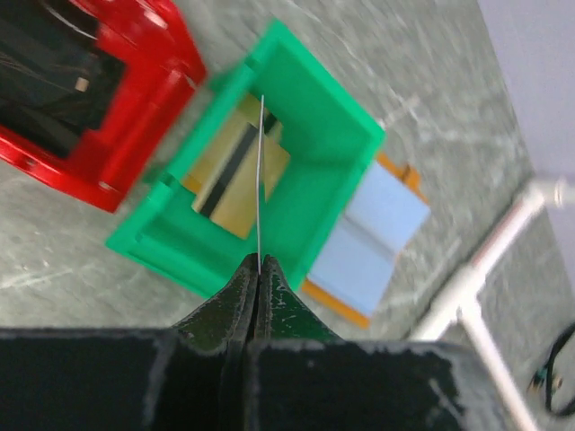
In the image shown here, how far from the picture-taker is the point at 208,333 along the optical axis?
7.5 cm

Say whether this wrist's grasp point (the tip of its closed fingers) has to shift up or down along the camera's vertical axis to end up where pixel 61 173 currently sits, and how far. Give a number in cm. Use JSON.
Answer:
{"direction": "up", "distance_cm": 4.1}

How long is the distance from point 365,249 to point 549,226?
14.22 inches

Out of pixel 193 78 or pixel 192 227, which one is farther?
pixel 192 227

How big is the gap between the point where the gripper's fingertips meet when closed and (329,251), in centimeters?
23.0

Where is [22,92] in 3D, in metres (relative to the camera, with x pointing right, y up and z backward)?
(-0.170, 0.079, -0.243)

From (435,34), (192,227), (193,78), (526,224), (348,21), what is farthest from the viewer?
(526,224)

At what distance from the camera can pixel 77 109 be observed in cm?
26.0

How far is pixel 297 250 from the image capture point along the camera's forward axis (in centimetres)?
28.5

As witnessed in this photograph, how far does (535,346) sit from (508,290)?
13.2 cm

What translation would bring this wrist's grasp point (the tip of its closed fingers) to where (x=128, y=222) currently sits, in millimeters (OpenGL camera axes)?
(-89, 14, -88)

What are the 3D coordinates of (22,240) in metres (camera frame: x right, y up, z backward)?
(-0.180, -0.017, -0.258)

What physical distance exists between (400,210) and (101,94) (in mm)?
295

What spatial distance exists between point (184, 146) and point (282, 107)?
11.5 centimetres

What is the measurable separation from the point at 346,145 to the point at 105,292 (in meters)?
0.217

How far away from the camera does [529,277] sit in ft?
1.866

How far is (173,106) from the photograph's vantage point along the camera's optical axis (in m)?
0.259

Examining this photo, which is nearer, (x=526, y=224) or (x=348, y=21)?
(x=348, y=21)

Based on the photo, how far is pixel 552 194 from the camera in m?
0.495

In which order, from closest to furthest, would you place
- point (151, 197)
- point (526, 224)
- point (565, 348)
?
point (151, 197)
point (526, 224)
point (565, 348)

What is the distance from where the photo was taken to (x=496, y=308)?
536 mm

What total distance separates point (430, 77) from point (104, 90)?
0.331 meters

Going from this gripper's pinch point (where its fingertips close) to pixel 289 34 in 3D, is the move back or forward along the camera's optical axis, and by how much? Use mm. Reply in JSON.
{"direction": "forward", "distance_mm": 100}

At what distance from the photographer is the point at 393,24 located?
1.285ft

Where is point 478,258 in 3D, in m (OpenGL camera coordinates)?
(0.230, -0.051, -0.469)

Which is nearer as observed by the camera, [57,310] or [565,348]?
[57,310]

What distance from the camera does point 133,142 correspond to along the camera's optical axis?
24.5 cm
